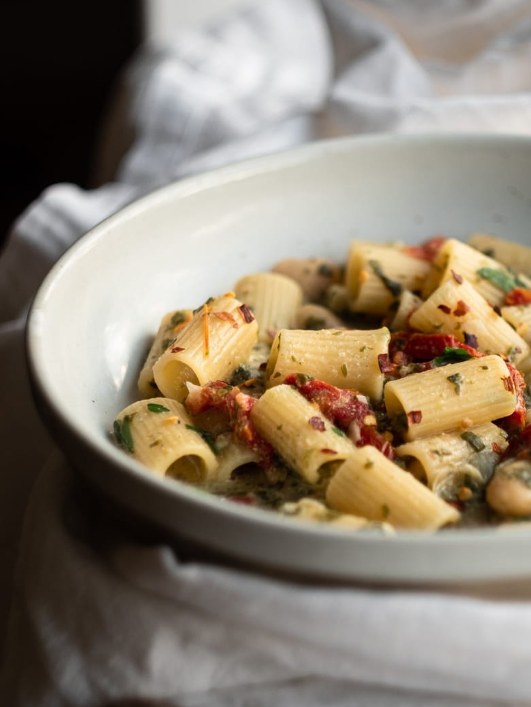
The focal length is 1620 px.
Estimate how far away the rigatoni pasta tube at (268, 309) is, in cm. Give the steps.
Endpoints: (256, 273), (290, 328)
Actual size ≈ 2.3 cm
Size in the image = √((290 − 256)² + (328 − 273)²) = 65 px
Distance = focal length × actual size ÷ size in the image = 1620 × 2.3 ÷ 65 = 57.3 cm
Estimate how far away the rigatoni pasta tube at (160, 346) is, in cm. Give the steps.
Endpoints: (181, 310), (142, 398)
Actual size ≈ 3.2 cm
Size in the image = √((181 − 142)² + (398 − 310)²) = 96 px
Distance = focal length × actual size ÷ size in the image = 1620 × 3.2 ÷ 96 = 54.0 cm
